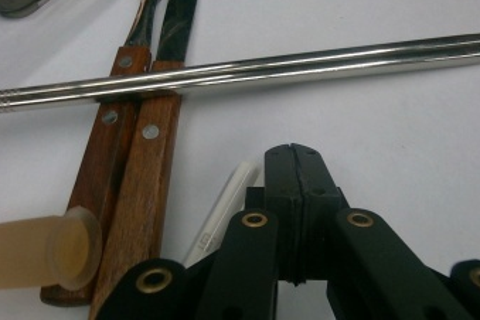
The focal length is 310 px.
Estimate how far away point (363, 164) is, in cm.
12.4
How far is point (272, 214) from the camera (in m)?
0.07
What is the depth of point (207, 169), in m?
0.12
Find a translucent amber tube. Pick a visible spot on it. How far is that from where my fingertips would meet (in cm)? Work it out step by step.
Where the fingertips would meet: at (288, 170), depth ≈ 11.4 cm
Translucent amber tube: at (29, 248), depth ≈ 8.0 cm
Ahead = object depth - fingertip depth = 8.0 - 11.4 = -3.4 cm
Right of the fingertips ≈ -7.1 cm
Down from the fingertips ≈ 1.8 cm
Straight-line distance = √(ahead² + right² + down²) = √((-3.4)² + (-7.1)² + 1.8²) = 8.1 cm
